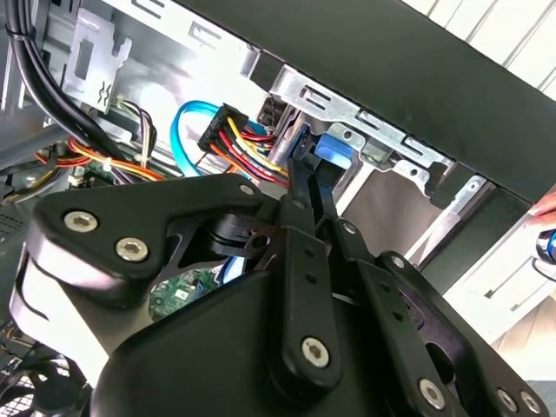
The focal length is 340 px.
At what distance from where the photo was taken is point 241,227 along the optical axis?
0.114 meters

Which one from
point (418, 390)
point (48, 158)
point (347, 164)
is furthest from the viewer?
point (48, 158)

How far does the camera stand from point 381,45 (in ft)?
0.393

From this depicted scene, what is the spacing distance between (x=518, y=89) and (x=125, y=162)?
0.215m

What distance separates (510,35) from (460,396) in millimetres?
298

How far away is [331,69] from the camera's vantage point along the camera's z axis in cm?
12.4

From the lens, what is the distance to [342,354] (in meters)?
0.075

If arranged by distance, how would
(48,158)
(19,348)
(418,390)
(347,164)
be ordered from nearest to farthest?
(418,390) → (347,164) → (48,158) → (19,348)

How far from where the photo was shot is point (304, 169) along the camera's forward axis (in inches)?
6.16

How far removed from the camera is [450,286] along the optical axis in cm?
16.6

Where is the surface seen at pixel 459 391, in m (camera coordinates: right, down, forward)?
(0.046, 0.046, 0.085)

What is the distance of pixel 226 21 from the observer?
119mm

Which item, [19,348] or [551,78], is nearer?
[551,78]

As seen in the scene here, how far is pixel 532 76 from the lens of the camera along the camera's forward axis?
0.931 feet

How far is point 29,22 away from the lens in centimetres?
15.6

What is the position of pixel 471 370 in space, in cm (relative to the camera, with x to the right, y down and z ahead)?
(4.8, 4.1, 8.5)

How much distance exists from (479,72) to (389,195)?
14.3 centimetres

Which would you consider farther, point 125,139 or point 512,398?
point 125,139

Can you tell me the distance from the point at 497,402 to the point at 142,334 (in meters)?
0.076

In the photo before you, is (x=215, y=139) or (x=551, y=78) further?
(x=551, y=78)

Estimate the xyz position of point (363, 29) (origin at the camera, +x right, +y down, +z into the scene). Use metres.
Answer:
(0.030, -0.061, 0.118)

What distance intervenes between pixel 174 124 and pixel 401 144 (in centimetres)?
10.4

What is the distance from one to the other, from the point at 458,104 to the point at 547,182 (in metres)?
0.053
